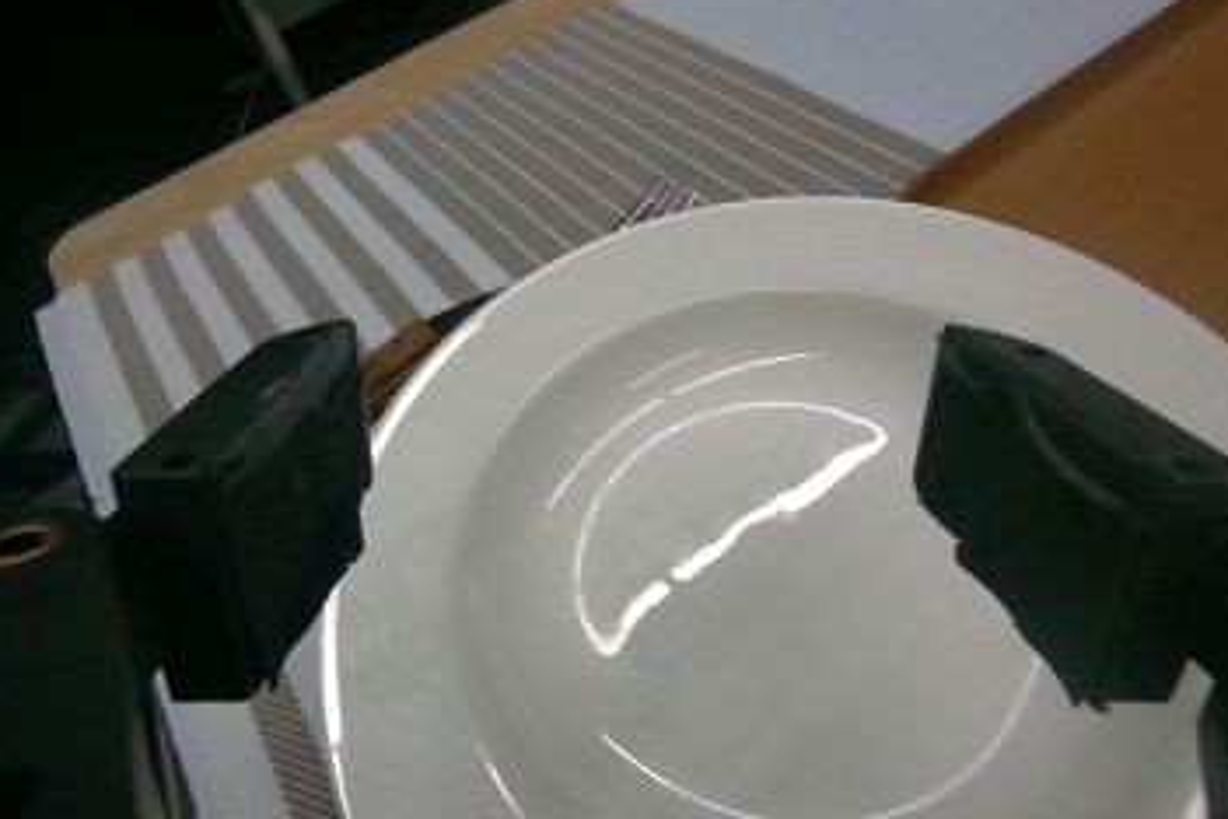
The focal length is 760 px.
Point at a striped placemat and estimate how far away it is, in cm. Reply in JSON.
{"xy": [449, 201], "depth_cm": 31.7}
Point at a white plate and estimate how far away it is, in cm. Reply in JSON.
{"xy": [662, 624], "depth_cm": 17.8}
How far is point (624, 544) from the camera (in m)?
0.192
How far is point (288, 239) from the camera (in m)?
0.319
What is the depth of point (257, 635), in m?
0.076
